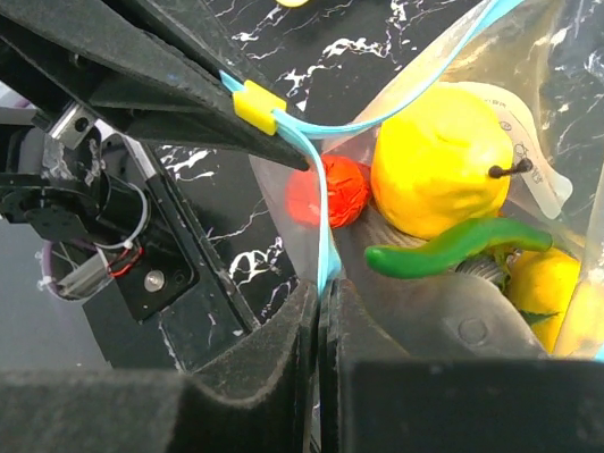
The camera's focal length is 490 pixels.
In this picture, how far from the camera is pixel (61,365)? Roughly is fine.
Answer:
47 cm
Check whether the distance from the camera to pixel (106,253) exceeds 40 cm. (yes/no)
Answer:
yes
Pixel (55,288) and pixel (336,308): which is further from the camera?
Answer:
pixel (55,288)
Who's farther from the camera here, pixel (76,179) or pixel (30,237)?
Answer:
pixel (30,237)
